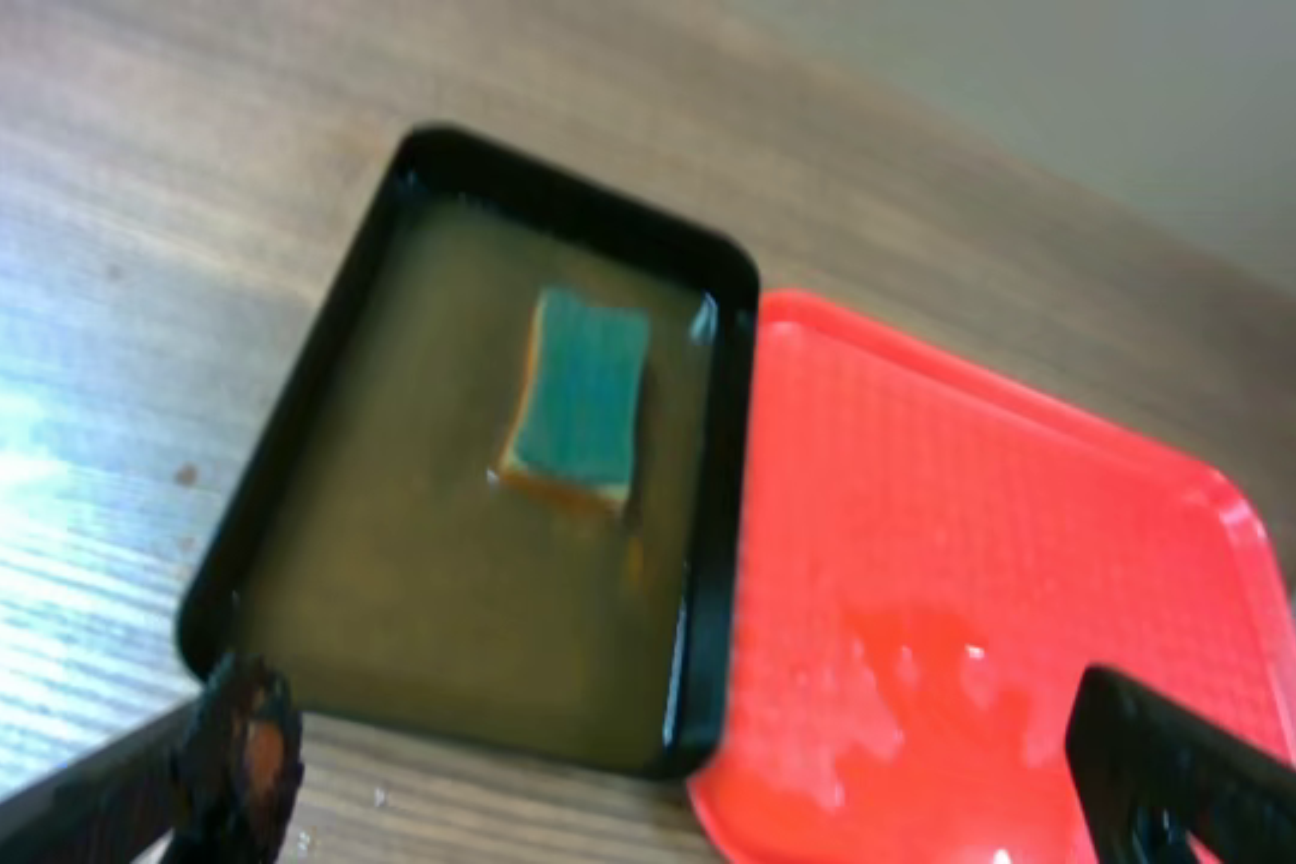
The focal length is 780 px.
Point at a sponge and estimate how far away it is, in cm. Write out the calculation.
Location: (567, 457)
Opposite edges: (525, 384), (637, 410)
Size in pixels = sqrt((637 - 525)^2 + (410 - 384)^2) = 115 px
True size: about 5.0 cm
Distance from the camera = focal length * true size / size in pixels = 780 * 5.0 / 115 = 33.9 cm
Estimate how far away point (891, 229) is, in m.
0.543
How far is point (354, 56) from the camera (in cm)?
41.9
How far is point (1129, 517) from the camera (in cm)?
49.7
